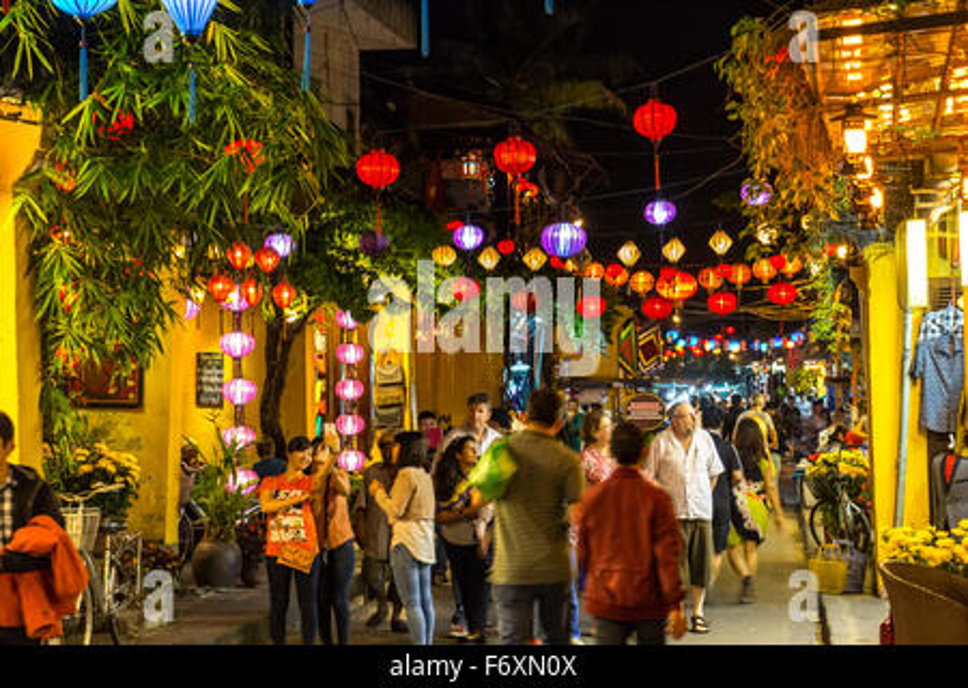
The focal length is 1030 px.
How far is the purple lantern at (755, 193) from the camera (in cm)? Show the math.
Edges: (740, 193), (773, 193)
Real size ≈ 37.1 cm
Size in pixels = 773 - 740 = 33 px
Distance from the camera = focal length × real size / size in pixels = 1030 × 37.1 / 33 = 1158.0 cm
